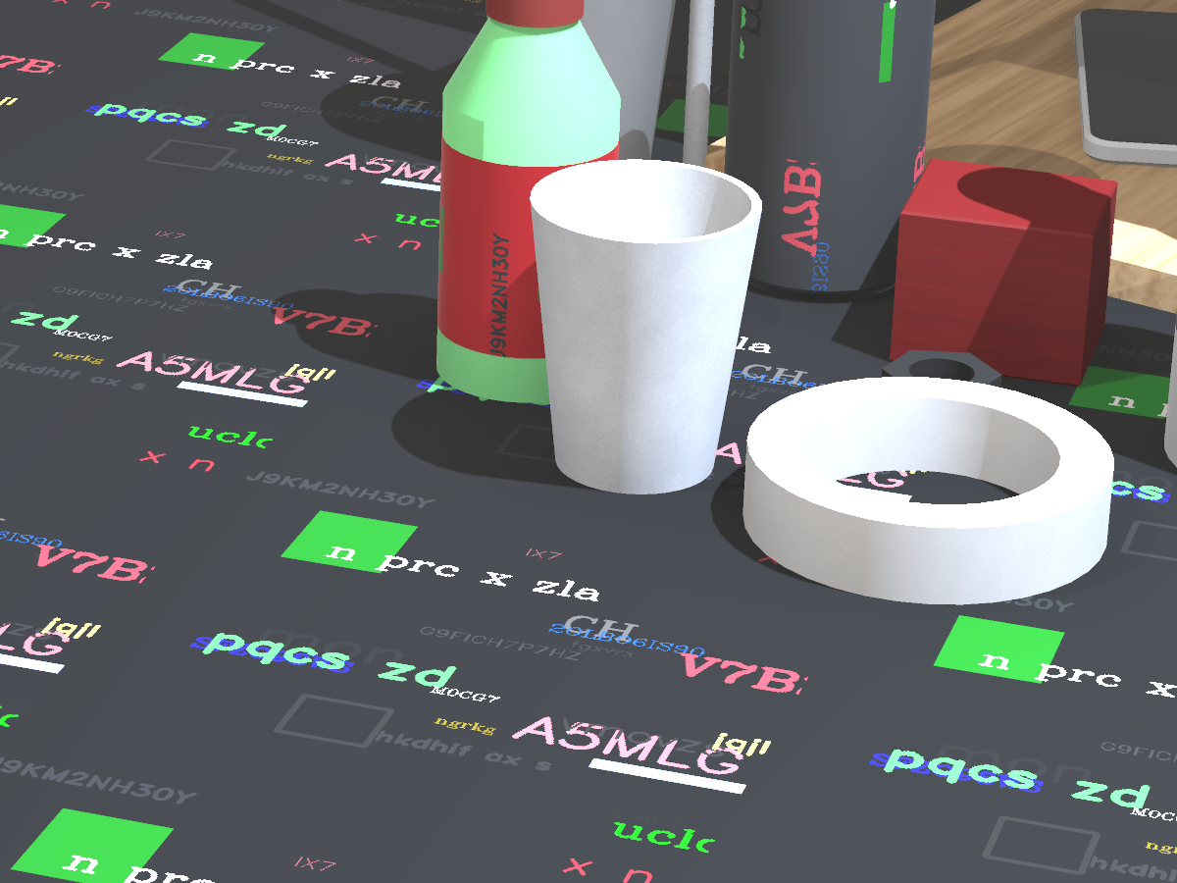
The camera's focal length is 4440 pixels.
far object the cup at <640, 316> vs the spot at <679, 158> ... spot at <679, 158>
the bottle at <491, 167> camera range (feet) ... 4.4
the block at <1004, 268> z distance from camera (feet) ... 4.6
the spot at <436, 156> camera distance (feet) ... 5.2
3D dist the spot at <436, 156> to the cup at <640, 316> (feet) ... 1.0
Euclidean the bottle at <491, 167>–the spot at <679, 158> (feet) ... 0.8
